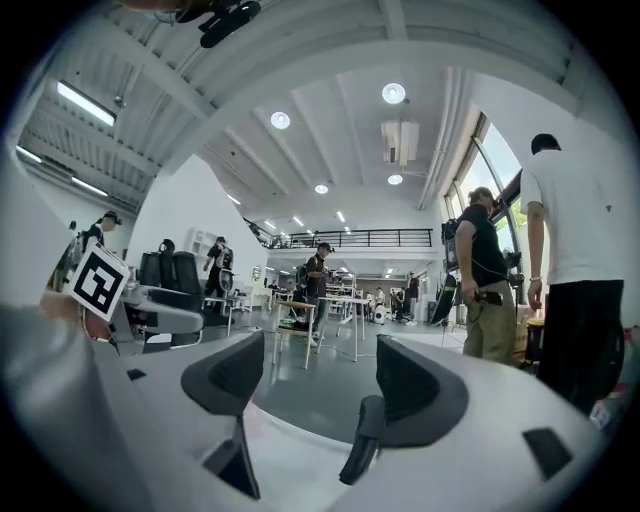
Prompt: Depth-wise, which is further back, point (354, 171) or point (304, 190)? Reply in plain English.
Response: Point (304, 190) is deeper.

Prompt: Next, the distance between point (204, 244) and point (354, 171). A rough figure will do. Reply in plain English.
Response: It's about 610 cm.

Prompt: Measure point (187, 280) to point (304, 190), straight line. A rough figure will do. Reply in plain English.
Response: roughly 733 cm

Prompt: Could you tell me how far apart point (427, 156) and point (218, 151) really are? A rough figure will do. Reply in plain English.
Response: Somewhere around 785 cm.

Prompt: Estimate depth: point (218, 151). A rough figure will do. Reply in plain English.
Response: Looks like 464 cm.

